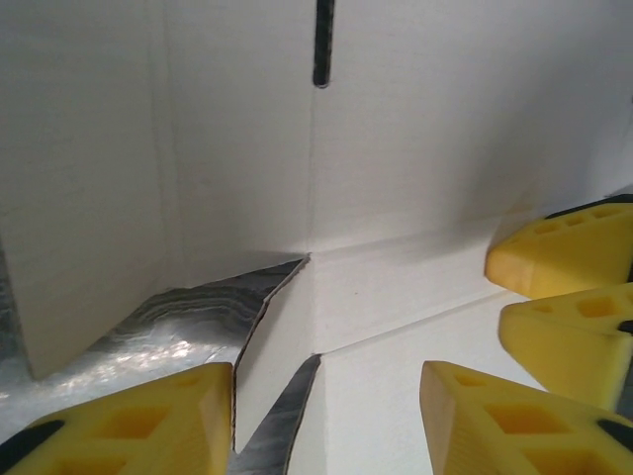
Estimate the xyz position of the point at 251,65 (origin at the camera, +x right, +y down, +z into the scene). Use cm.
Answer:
(-1.9, -4.6, 10.3)

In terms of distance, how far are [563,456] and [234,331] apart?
8.9 cm

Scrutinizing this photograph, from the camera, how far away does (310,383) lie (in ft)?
0.459

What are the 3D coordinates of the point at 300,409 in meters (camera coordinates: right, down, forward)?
(-0.008, 0.062, 0.140)

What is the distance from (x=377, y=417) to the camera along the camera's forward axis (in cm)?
16.7

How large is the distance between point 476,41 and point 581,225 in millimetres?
88

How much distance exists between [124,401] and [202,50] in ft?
0.265

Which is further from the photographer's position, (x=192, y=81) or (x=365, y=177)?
(x=365, y=177)

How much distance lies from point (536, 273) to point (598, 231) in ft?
0.097

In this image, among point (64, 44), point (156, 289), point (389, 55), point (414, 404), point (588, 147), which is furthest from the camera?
point (588, 147)

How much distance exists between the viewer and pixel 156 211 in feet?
0.327

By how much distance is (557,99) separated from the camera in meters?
0.179

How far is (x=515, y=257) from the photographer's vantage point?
172mm

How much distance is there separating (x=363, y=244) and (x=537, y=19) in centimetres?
12.0

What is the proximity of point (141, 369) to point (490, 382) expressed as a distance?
90 millimetres

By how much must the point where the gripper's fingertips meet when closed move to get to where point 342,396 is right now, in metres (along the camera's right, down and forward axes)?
(0.007, 0.027, 0.060)

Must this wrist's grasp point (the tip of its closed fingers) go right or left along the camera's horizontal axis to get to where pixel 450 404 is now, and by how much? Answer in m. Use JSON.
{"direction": "right", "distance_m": 0.023}

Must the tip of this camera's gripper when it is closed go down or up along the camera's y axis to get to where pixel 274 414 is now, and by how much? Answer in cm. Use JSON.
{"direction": "down", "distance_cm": 2.6}

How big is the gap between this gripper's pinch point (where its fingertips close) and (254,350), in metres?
0.020

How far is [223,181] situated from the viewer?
0.351 ft

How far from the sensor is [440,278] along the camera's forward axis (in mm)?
166

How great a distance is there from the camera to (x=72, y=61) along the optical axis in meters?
0.083

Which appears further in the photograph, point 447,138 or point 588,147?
point 588,147

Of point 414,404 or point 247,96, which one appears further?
point 414,404

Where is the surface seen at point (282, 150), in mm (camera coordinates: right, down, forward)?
(-11, -25, 114)

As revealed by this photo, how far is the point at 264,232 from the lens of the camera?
0.385ft

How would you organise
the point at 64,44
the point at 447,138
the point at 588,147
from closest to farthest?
the point at 64,44 < the point at 447,138 < the point at 588,147
